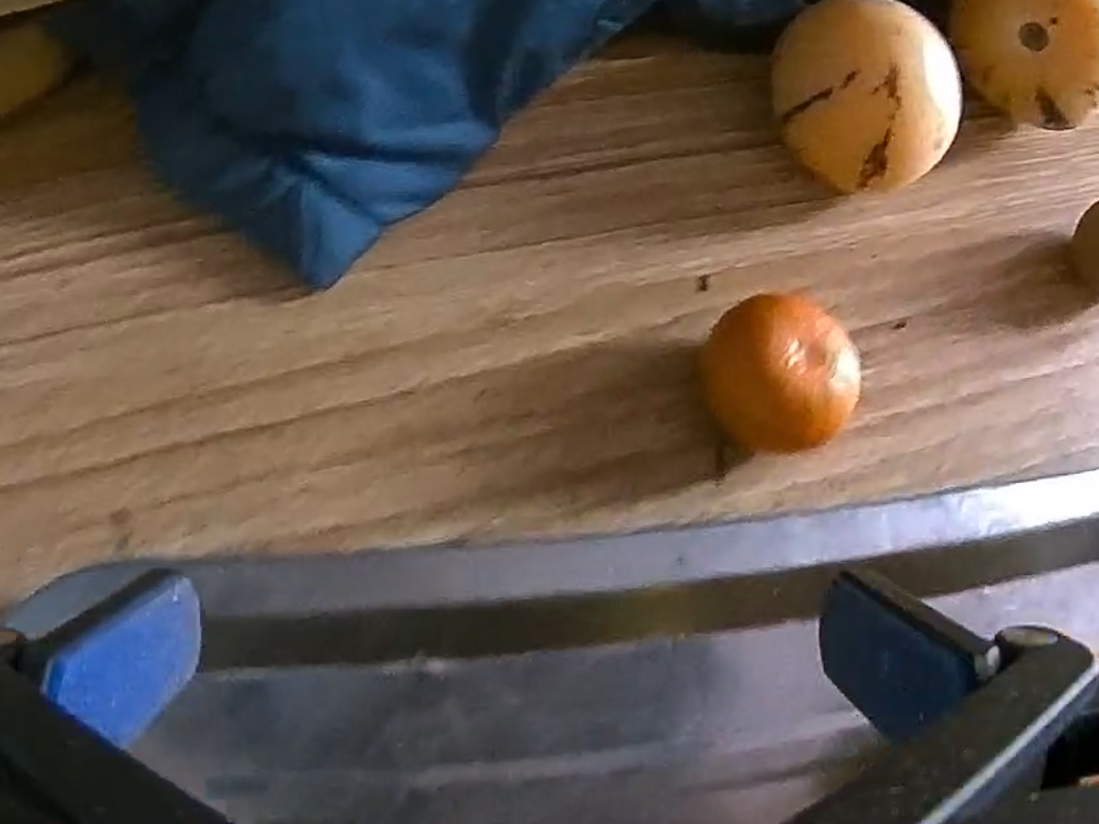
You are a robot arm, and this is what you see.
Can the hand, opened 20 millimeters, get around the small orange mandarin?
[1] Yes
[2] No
[2] No
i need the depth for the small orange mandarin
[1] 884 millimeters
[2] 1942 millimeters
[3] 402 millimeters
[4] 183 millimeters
[4] 183 millimeters
